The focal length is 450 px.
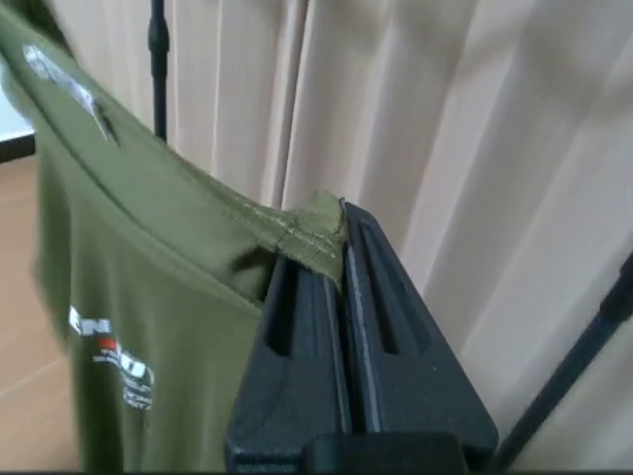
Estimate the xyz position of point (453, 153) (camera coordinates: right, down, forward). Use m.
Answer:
(0.228, -0.142, 0.768)

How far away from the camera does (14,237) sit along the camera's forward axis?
1446 mm

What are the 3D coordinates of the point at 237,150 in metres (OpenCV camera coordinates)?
(-0.172, -0.189, 0.975)

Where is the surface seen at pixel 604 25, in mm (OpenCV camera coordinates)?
(340, -251, 545)

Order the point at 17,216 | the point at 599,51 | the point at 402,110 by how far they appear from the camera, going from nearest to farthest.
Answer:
the point at 599,51 → the point at 402,110 → the point at 17,216

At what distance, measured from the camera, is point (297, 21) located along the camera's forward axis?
2.553 ft

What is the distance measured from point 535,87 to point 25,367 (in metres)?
1.26

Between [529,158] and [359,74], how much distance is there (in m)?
0.31

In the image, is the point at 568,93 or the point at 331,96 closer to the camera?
the point at 568,93

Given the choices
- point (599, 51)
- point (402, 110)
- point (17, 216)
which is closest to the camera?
point (599, 51)

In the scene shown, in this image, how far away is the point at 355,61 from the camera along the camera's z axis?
2.543 ft

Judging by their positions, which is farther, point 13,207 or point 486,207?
point 13,207

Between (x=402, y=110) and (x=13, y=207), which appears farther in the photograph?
(x=13, y=207)

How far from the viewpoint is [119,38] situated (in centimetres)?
106.1

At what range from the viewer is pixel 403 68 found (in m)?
0.70

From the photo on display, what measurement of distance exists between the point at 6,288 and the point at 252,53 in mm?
1037

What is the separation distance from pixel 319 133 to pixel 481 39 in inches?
12.57

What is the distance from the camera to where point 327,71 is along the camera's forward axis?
782 millimetres

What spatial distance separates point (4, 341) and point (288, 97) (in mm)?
991

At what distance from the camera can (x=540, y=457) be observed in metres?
0.96

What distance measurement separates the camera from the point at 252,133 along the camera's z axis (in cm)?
95.4

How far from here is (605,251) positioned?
67.5cm

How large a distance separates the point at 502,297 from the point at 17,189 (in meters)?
1.68
